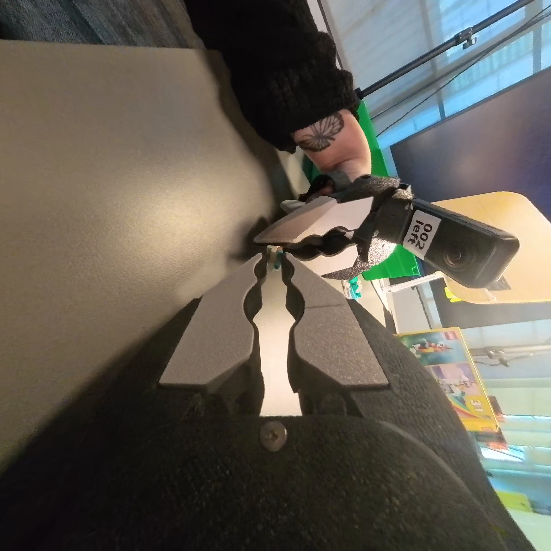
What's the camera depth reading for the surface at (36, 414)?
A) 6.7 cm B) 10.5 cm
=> A
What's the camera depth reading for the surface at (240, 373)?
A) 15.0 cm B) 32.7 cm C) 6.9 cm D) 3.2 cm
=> C
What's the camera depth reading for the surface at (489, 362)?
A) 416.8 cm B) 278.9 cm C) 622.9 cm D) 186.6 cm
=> A
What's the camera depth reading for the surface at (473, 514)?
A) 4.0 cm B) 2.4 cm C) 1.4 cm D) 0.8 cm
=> A
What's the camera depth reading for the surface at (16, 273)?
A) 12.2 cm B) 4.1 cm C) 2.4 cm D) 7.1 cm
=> D
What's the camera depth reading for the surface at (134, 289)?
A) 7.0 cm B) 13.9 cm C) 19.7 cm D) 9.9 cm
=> D
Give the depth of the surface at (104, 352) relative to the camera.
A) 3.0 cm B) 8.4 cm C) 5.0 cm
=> B
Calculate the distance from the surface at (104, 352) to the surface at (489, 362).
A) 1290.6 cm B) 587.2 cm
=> B
